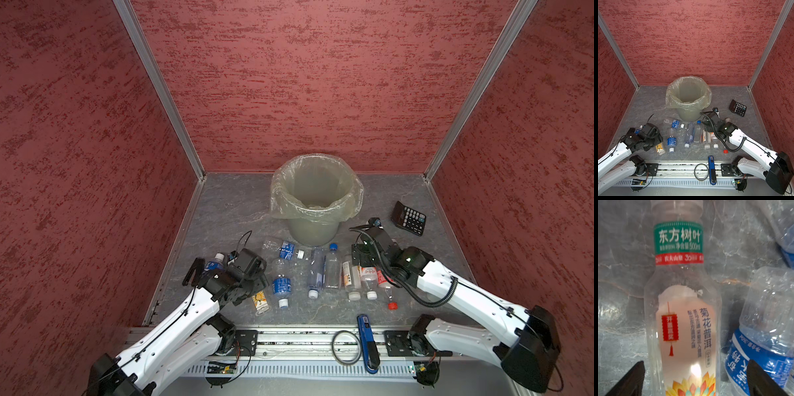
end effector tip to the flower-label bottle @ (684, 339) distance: 0.9 inches
